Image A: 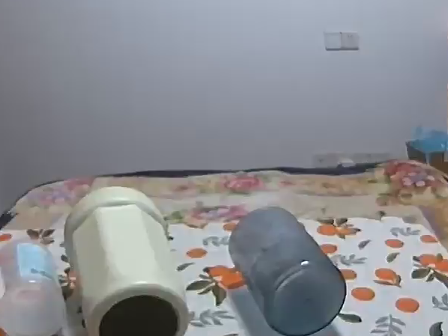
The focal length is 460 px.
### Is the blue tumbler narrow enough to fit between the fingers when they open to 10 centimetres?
Yes.

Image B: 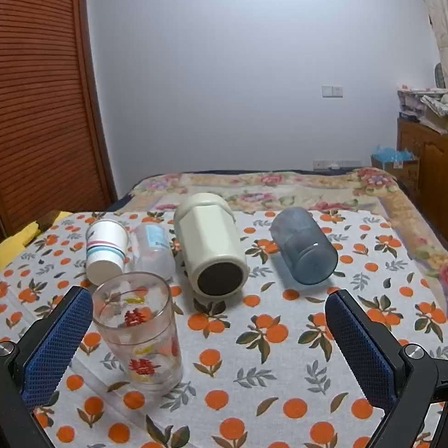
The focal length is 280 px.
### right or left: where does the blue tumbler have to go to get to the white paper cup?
left

